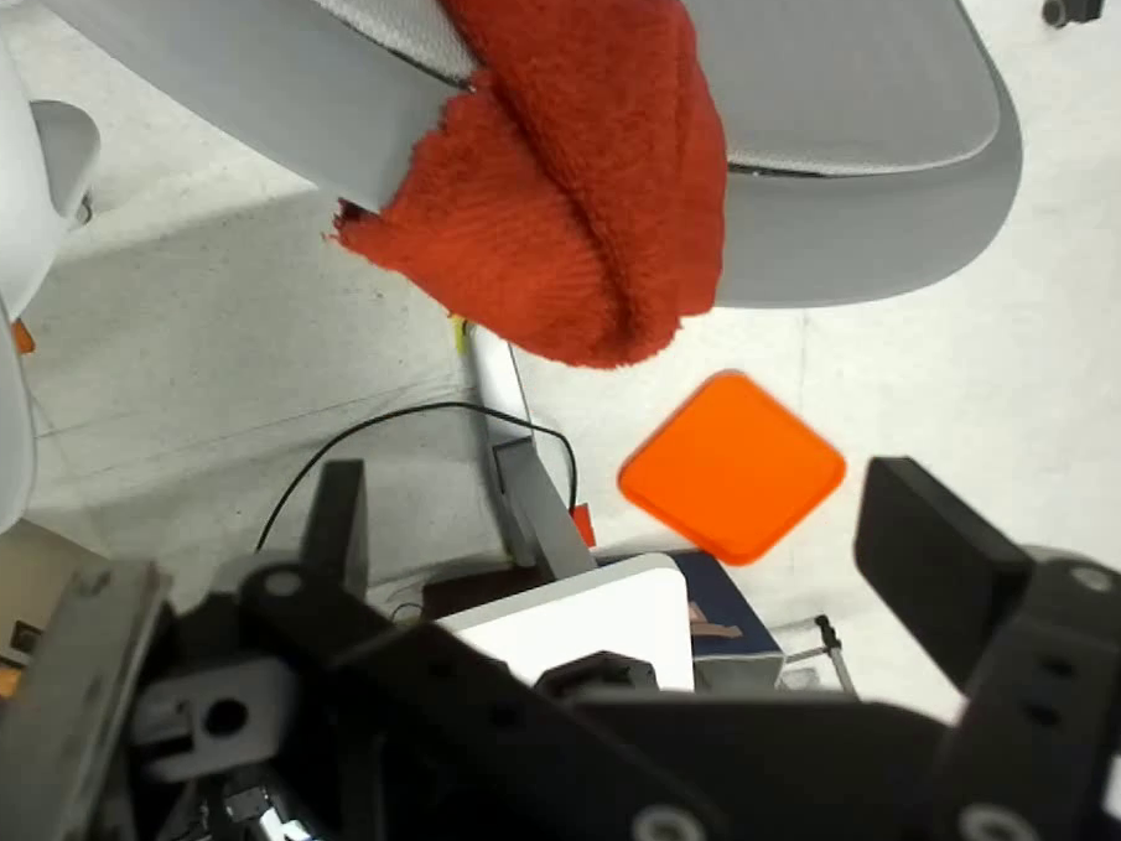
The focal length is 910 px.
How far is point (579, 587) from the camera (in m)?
0.86
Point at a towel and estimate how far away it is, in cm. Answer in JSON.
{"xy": [581, 149], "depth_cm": 26.0}
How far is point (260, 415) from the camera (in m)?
1.36
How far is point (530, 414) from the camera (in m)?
1.49
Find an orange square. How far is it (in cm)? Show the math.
Position in the image: (732, 466)
Opposite edges: (673, 531), (793, 412)
Apparent size = √((793 - 673)² + (531 - 412)²) = 169 px
True size ≈ 30.2 cm
Depth = focal length · true size / apparent size = 910 · 30.2 / 169 = 162.6 cm
